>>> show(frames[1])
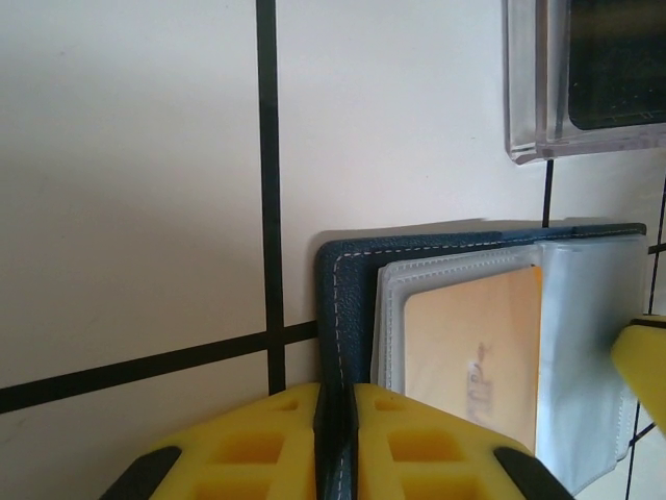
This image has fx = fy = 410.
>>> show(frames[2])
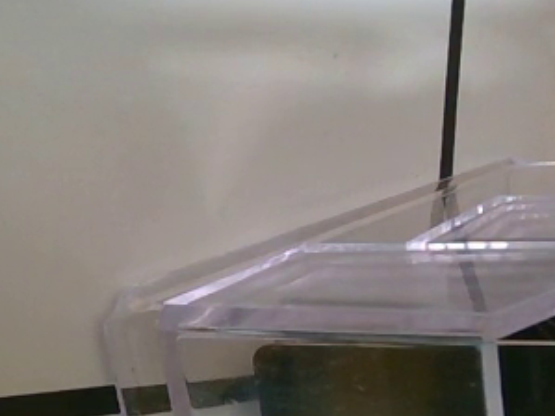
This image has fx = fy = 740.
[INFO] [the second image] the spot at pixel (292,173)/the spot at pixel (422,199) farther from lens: The spot at pixel (422,199)
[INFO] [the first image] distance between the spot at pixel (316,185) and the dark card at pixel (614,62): 10 centimeters
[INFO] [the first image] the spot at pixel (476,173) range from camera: 11 centimeters
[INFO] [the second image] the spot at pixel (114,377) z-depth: 9 centimeters
